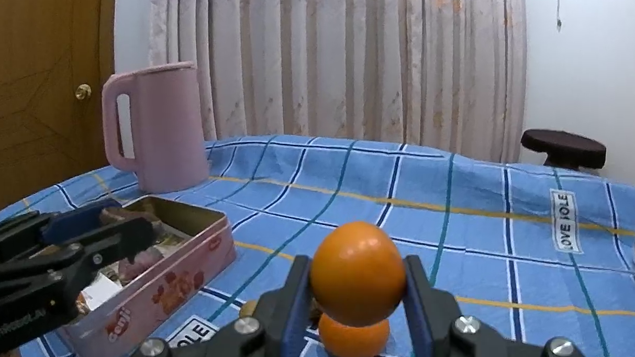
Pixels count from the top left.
Input: Would pushing the orange located at (356, 274) to the right, as seen from the camera, move it toward the pink jug?
A. no
B. yes
Output: A
Input: From the camera's viewpoint, would 'go right of the pink jug' be a good hint for finding the orange located at (356, 274)?
A. yes
B. no
Output: A
Input: If the orange located at (356, 274) were moved to exactly where the pink jug is, would it look bigger in the photo?
A. no
B. yes
Output: A
Input: If the image is revealed gradually from the bottom up, which of the orange located at (356, 274) or the pink jug appears first?
A. the pink jug
B. the orange
Output: B
Input: Would a camera move just long enough to touch the pink jug be too short to touch the orange located at (356, 274)?
A. yes
B. no
Output: B
